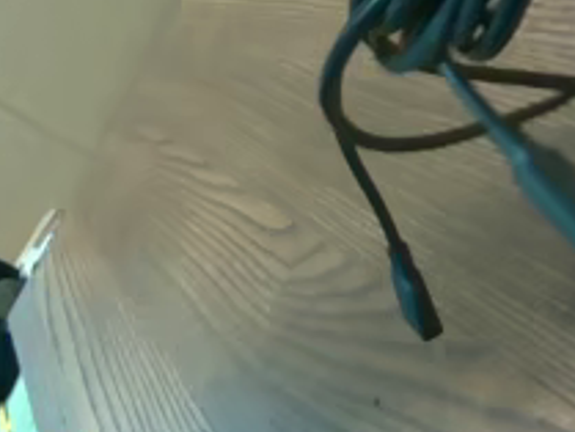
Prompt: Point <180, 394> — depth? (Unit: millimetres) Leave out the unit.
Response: 552

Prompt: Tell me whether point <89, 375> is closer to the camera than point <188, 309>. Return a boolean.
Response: False

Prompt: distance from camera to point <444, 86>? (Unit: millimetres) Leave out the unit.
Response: 475

